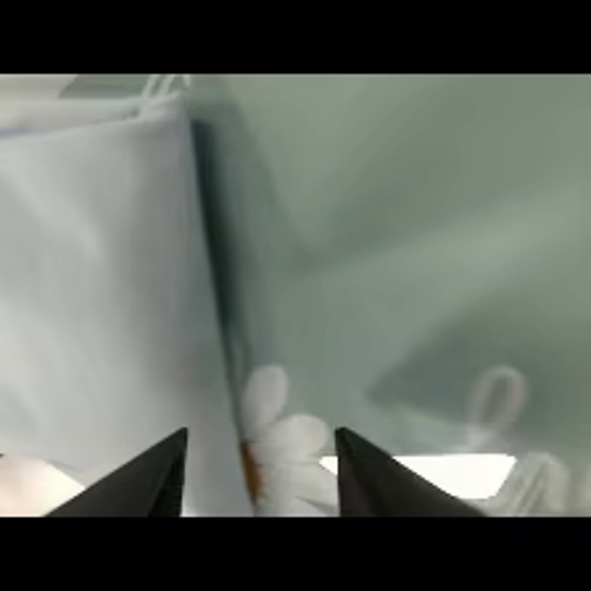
In this photo, of the surface at (412, 270) and the surface at (589, 278), the more distant one is the surface at (412, 270).
Relative to the camera, the surface at (407, 246) sits at a depth of 14 centimetres.
The additional distance from the camera to the surface at (415, 325), beyond the surface at (441, 172), is 2 centimetres.
